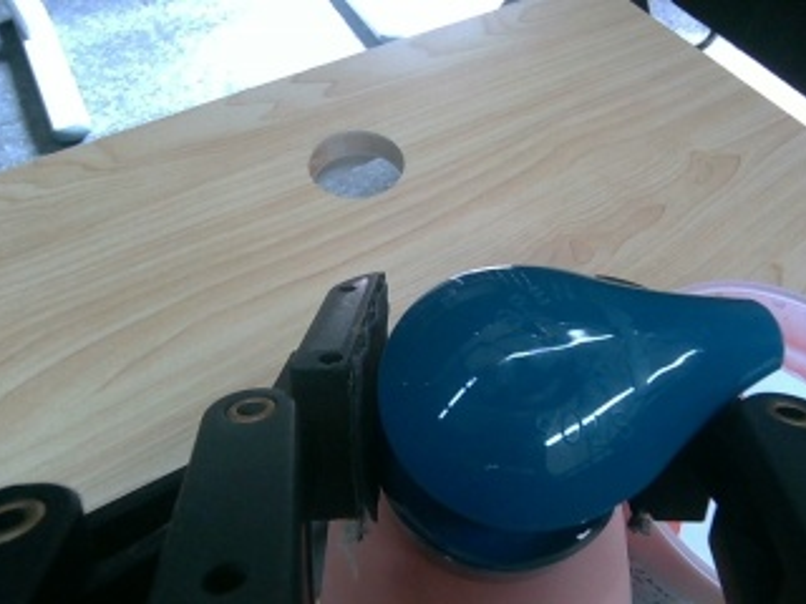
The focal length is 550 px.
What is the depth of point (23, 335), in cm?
22.5
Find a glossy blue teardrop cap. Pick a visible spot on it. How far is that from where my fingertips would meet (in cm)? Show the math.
Where the fingertips would meet: pixel (488, 333), depth ~ 11.2 cm
Glossy blue teardrop cap: pixel (557, 371), depth ~ 7.3 cm
Ahead = object depth - fingertip depth = 7.3 - 11.2 = -3.9 cm
Right of the fingertips ~ 0.6 cm
Down from the fingertips ~ 0.3 cm
Distance = sqrt(ahead**2 + right**2 + down**2) = sqrt((-3.9)**2 + 0.6**2 + 0.3**2) = 4.0 cm
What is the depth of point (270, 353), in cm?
22.7
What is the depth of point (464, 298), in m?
0.082
